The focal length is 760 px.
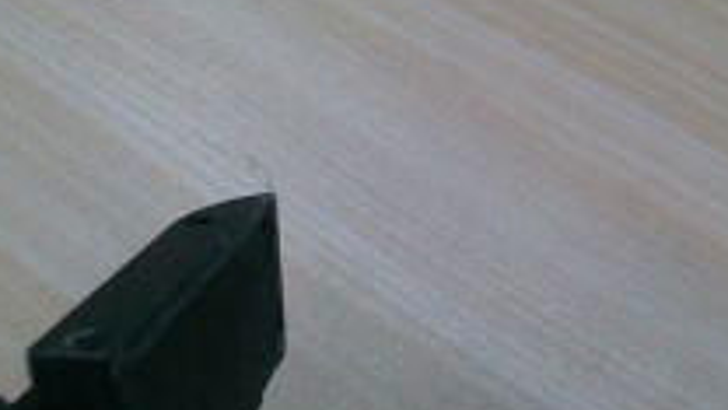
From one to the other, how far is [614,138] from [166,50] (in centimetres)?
9.6

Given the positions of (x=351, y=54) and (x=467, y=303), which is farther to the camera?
(x=351, y=54)

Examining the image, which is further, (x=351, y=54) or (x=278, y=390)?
(x=351, y=54)

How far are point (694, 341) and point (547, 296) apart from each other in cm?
2.9

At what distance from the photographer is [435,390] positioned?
0.132 metres

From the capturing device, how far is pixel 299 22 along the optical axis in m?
0.169

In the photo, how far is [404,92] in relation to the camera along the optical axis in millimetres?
162

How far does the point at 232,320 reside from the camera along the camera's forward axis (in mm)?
86

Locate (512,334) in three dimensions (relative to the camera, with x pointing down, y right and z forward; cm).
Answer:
(2.4, 2.7, 13.7)

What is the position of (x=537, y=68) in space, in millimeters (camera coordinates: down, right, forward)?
(-31, 39, 167)

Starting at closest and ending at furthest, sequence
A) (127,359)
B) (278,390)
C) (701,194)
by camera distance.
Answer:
1. (127,359)
2. (278,390)
3. (701,194)

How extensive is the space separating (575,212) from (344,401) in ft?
0.191

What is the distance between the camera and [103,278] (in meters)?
0.140

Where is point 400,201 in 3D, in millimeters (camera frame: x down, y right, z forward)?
(-1, 8, 149)

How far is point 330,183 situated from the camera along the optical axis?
15.0 centimetres

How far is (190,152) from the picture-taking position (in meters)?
0.153

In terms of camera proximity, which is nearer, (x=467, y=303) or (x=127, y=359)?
(x=127, y=359)

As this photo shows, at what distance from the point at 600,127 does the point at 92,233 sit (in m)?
0.102

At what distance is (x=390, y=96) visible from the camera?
16.1cm

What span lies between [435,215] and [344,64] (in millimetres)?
40

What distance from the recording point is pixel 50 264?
0.141m

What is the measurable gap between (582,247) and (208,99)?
0.080 m

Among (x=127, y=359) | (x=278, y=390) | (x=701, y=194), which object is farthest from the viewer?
(x=701, y=194)
